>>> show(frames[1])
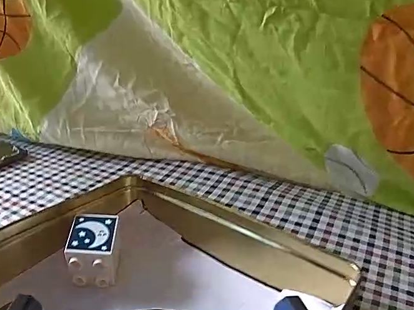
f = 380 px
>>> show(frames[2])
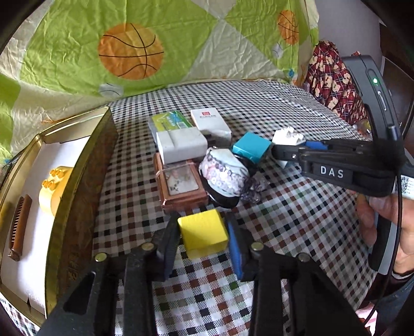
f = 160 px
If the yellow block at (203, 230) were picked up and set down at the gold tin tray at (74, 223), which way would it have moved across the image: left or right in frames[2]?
Left.
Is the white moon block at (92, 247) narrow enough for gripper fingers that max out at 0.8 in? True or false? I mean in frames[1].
False.
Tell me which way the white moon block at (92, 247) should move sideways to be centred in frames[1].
Right.
